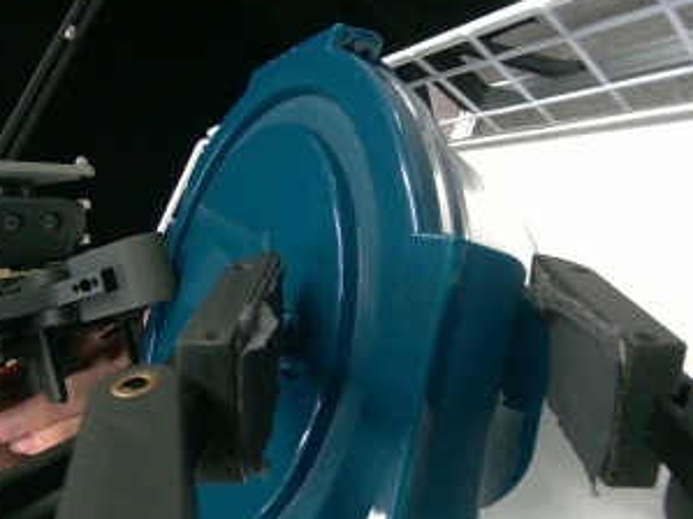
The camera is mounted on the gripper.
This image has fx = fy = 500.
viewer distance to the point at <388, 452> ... 3.2 inches
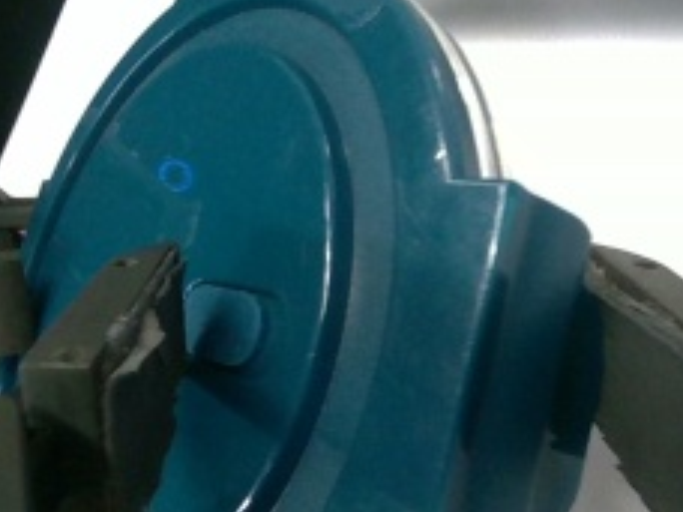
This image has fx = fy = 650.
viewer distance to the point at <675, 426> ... 2.8 inches
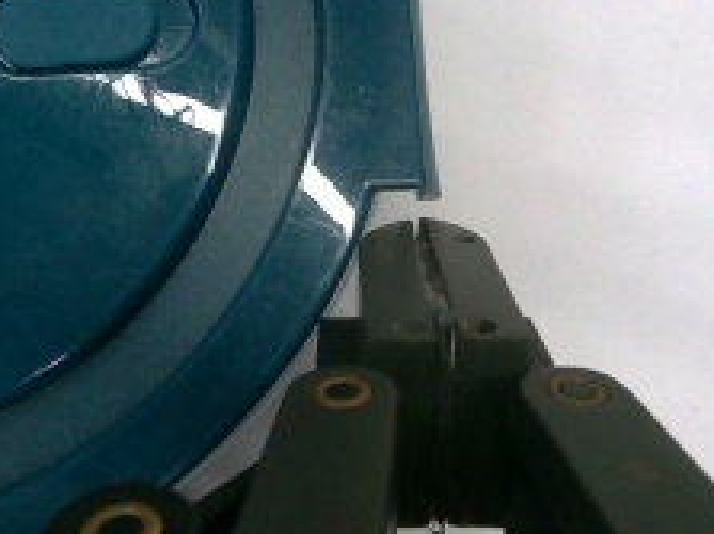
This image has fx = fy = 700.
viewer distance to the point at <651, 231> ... 6.2 inches
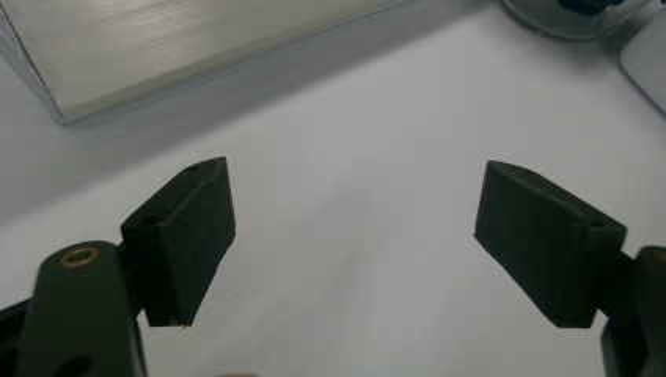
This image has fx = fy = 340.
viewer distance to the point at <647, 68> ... 11.8 inches
